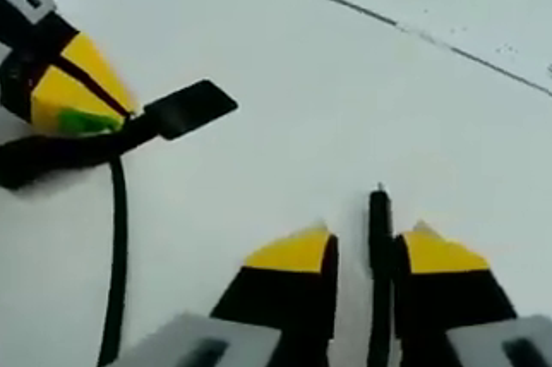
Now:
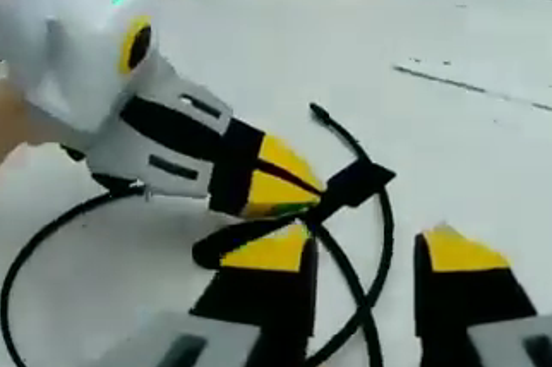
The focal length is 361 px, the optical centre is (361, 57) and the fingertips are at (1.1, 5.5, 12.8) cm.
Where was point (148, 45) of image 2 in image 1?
out of view
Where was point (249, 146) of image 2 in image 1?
[55, 40]
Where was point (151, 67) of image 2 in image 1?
out of view
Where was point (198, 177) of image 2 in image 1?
out of view
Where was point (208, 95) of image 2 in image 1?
out of view
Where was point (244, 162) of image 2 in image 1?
[44, 55]
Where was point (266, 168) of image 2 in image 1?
[66, 68]
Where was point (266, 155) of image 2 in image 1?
[71, 54]
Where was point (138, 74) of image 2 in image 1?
out of view
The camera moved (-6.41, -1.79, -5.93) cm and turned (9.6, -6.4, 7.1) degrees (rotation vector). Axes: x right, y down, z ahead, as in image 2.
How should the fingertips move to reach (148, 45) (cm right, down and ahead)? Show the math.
Match in image 1: out of view, so can't triangulate
Estimated depth ~ 14.7 cm
Right of the camera ~ -9.9 cm
Down from the camera ~ -0.6 cm
From the fingertips = (right, down, depth) - fingertips = (-9.9, -0.6, 14.7) - (1.1, 5.5, 12.8) = (-11.0, -6.1, 1.9) cm
Between the fingers? no
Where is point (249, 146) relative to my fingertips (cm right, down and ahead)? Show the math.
Match in image 1: (55, 40)
Lens distortion: too large to triangulate
Estimated depth ~ 19.0 cm
Right of the camera ~ -6.2 cm
Down from the camera ~ 5.0 cm
From the fingertips = (right, down, depth) - fingertips = (-6.2, 5.0, 19.0) - (1.1, 5.5, 12.8) = (-7.3, -0.5, 6.2) cm
Between the fingers? no
